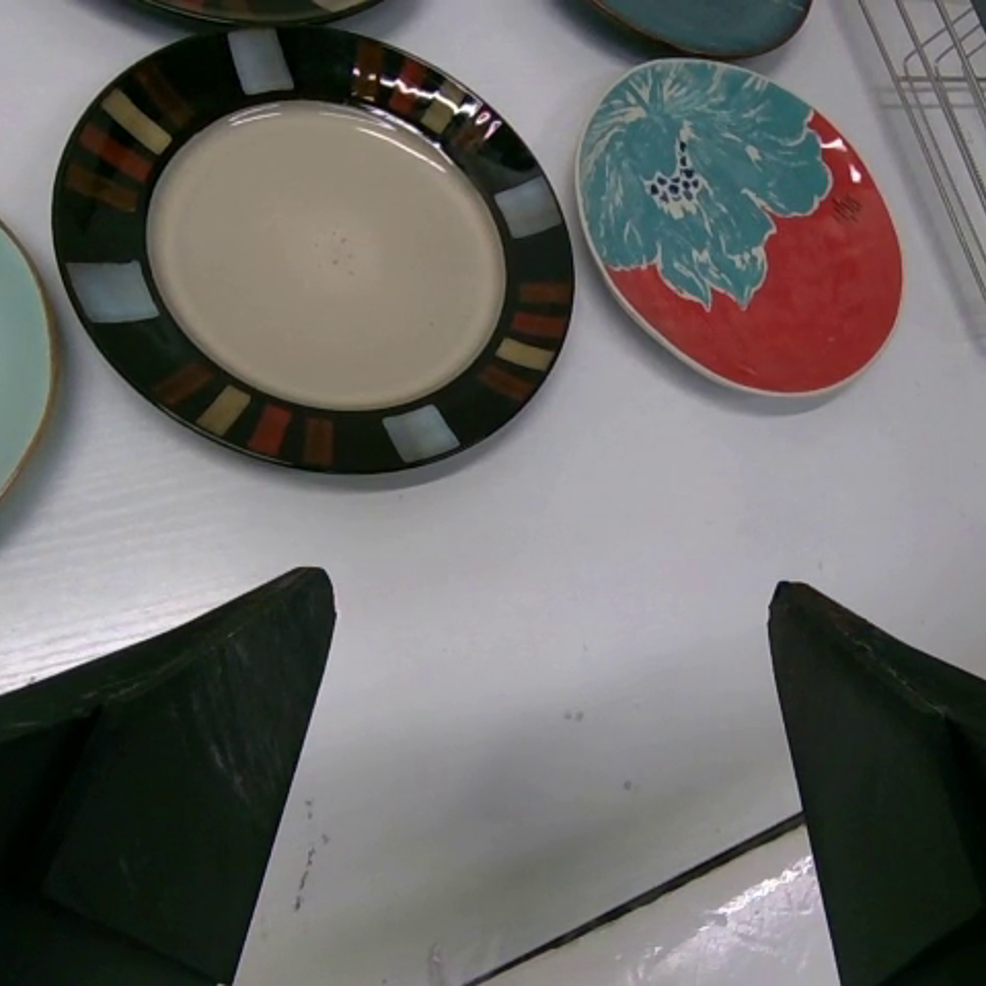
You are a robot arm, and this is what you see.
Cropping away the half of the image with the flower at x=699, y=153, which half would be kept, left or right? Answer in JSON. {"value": "left"}
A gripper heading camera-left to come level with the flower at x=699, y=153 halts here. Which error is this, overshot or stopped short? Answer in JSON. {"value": "overshot"}
